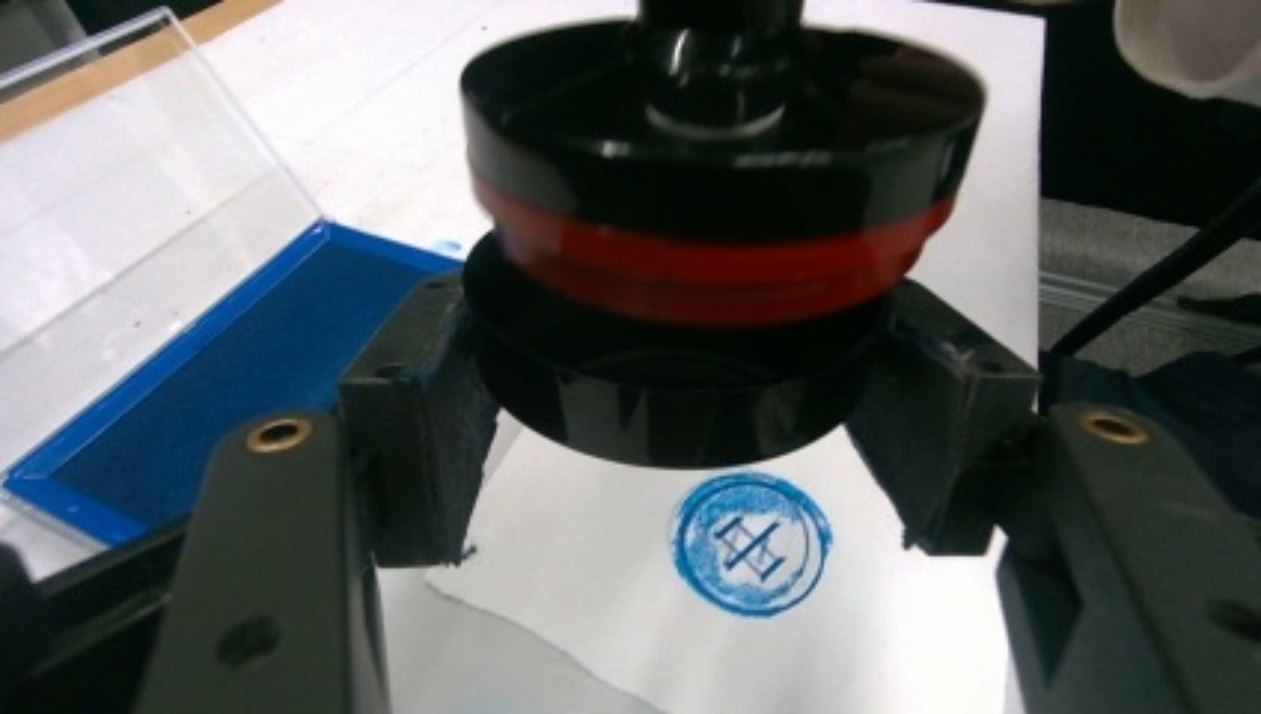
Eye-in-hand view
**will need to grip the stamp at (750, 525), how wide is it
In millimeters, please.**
41 millimeters.

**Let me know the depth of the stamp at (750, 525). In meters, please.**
0.185 meters.

